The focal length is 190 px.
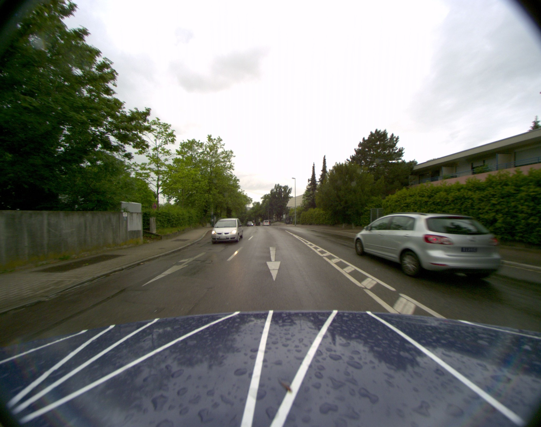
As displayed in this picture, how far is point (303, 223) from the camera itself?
42.8 m

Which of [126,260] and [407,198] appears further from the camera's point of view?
[407,198]

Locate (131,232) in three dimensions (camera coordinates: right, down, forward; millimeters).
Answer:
(-7370, 900, 10006)

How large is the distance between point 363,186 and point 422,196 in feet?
24.0

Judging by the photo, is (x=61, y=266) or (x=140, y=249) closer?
(x=61, y=266)

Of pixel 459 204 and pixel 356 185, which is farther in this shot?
pixel 356 185

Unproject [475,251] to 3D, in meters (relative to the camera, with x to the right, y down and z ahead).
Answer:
(3.60, 0.64, 3.36)

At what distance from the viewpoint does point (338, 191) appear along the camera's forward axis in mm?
20458

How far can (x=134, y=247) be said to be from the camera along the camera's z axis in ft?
33.2

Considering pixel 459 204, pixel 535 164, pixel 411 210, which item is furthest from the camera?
pixel 535 164

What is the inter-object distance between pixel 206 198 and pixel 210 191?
5.65ft

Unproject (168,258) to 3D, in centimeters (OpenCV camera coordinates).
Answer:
(-464, 192, 858)

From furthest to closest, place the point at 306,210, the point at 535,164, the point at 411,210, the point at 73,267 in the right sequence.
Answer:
the point at 306,210
the point at 535,164
the point at 411,210
the point at 73,267

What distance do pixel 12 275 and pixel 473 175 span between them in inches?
1245

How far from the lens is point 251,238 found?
48.4ft

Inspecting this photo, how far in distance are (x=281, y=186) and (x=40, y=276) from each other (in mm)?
70728

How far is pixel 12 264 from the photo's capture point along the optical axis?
545cm

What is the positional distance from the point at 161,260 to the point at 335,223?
76.5 feet

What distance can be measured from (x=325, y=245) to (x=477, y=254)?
738cm

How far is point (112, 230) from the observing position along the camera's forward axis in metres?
8.87

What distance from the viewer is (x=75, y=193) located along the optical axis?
488 inches

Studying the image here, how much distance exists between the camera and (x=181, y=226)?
20.7 metres

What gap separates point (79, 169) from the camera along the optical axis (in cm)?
917
